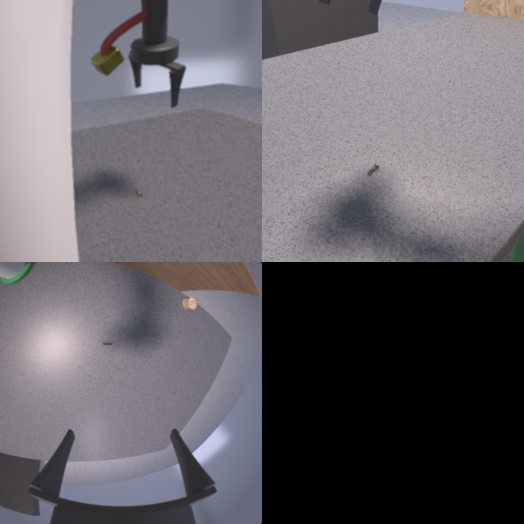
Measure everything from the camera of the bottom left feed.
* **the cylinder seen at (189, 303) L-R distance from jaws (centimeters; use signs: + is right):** +18.6
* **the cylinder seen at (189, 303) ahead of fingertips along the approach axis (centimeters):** 22.2
